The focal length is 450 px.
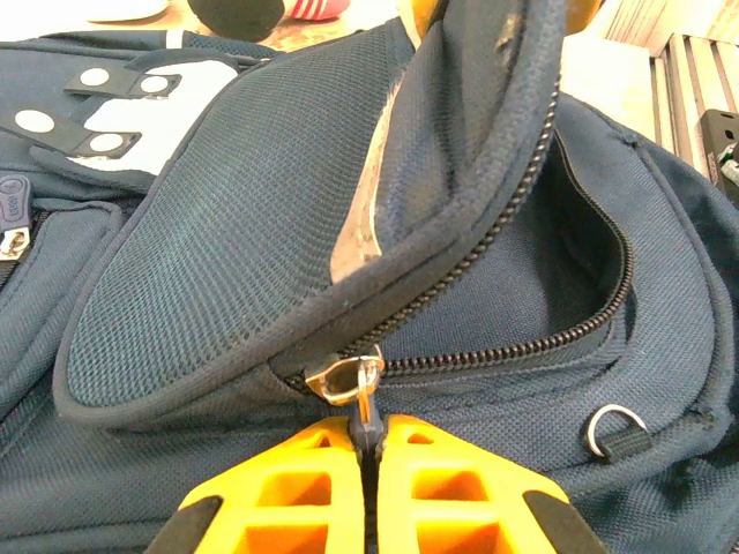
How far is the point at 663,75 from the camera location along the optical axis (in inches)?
18.54

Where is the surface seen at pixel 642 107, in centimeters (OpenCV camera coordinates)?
(25.8, -15.8, 41.8)

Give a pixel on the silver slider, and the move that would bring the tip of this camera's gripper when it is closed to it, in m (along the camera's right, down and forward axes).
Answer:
(337, 374), offset (-0.007, -0.017, -0.009)

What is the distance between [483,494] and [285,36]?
0.506m

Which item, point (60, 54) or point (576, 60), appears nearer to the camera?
point (60, 54)

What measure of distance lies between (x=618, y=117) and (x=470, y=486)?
17.03 inches

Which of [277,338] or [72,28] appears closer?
[277,338]

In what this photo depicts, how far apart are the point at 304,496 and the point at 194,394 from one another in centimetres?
3.4

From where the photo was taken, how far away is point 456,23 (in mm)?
88

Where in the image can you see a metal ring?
(612,429)

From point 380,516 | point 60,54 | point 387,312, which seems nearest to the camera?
point 380,516

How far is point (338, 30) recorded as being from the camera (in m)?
0.486

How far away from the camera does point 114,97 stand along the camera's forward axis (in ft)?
0.766

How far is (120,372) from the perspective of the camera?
10.8 centimetres

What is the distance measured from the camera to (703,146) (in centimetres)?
35.6

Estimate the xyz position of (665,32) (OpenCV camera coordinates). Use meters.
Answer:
(0.353, -0.287, 0.527)

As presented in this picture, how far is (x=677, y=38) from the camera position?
509mm

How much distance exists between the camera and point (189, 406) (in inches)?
3.77

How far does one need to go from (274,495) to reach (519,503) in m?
0.036
